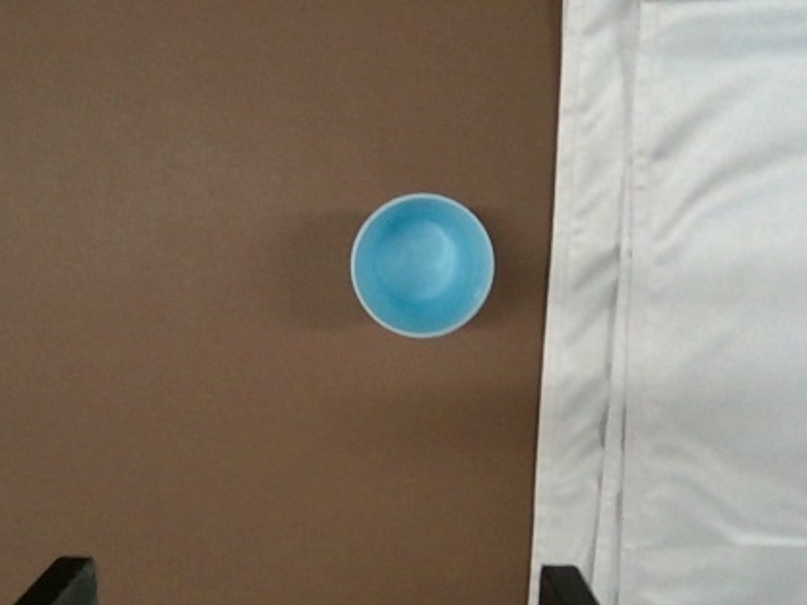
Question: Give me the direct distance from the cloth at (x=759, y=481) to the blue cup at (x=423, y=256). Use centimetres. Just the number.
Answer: 26.7

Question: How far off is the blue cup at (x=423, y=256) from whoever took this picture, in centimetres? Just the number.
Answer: 48.2

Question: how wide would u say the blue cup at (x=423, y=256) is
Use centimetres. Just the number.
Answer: 8.4

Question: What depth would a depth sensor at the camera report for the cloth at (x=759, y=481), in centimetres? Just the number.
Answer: 49.3

